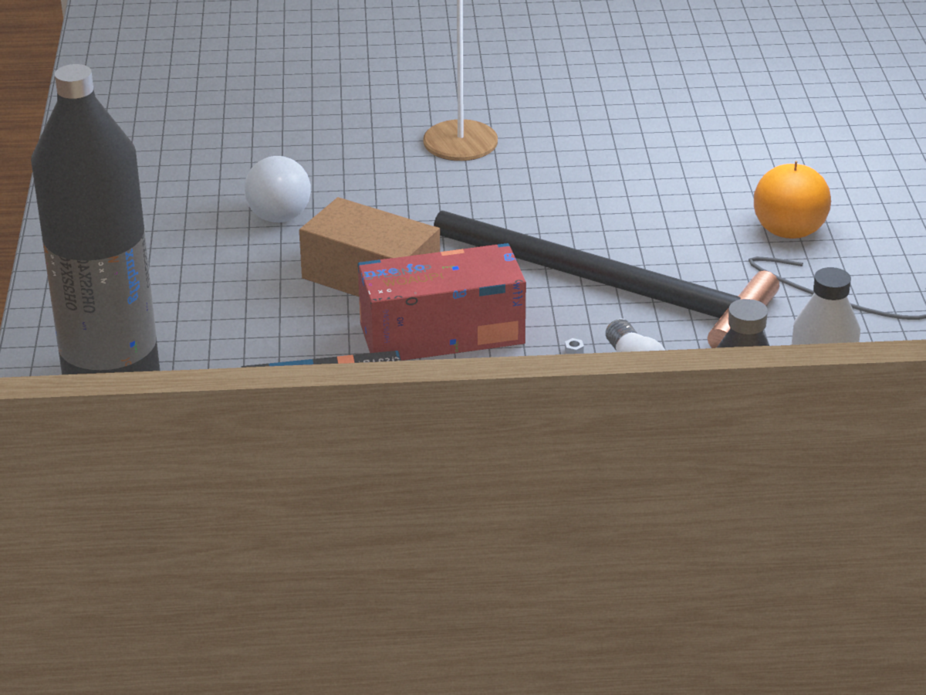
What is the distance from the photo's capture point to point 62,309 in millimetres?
1822

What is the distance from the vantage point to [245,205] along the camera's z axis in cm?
214.9

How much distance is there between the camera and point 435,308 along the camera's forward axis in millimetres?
1899

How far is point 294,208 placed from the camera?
6.861 feet

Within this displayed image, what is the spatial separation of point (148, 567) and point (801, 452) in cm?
37.9

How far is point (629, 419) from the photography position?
3.825 feet

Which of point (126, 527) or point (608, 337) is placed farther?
point (608, 337)

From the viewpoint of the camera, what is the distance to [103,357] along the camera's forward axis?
1840 millimetres

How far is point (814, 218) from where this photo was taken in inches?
80.87

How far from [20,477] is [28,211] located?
1.019 m

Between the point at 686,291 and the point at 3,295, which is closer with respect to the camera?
the point at 686,291

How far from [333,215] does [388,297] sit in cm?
17.0

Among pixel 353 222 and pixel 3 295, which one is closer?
pixel 353 222

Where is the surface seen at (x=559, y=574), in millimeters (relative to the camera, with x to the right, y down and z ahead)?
(57, 133, 1229)

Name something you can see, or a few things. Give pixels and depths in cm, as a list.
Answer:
- hammer (610, 270): 200.6 cm

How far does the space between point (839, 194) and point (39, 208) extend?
0.841 m

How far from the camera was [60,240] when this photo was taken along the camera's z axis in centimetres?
177.5

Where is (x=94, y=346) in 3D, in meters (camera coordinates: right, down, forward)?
(-0.322, -0.001, 1.833)
